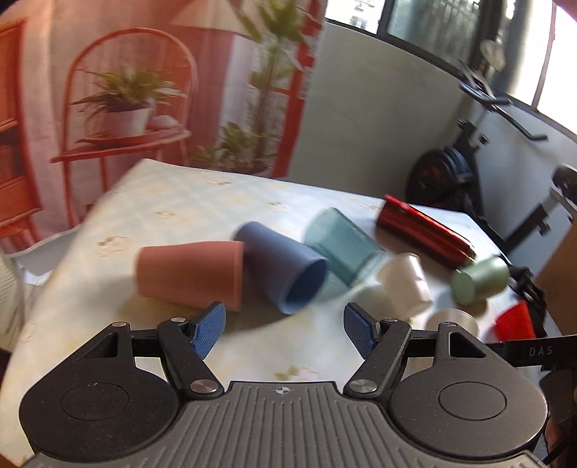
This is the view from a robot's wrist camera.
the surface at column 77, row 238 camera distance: 30.3 cm
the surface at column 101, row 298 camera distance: 24.7 cm
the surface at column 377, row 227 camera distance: 48.4 cm
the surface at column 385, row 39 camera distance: 111.7 cm
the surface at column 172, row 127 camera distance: 76.0 cm
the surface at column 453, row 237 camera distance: 40.7 cm
